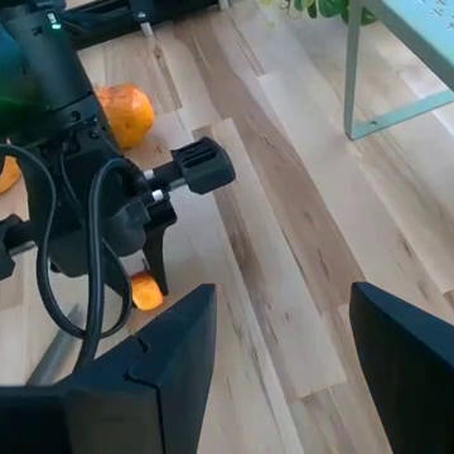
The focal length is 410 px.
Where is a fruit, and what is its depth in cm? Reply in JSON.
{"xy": [126, 106], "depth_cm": 38.3}
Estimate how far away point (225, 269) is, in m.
0.333
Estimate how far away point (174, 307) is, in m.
0.089
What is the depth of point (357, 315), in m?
0.100
